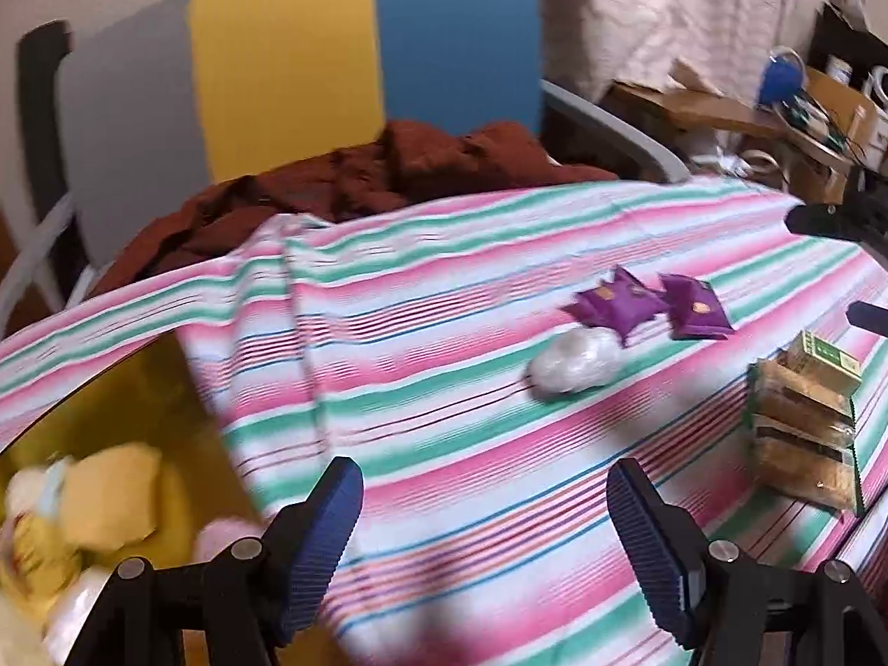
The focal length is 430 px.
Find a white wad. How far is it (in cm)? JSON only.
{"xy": [574, 362], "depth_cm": 26.6}
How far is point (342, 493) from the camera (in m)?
0.100
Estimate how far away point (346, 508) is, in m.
0.100
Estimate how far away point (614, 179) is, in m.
0.522
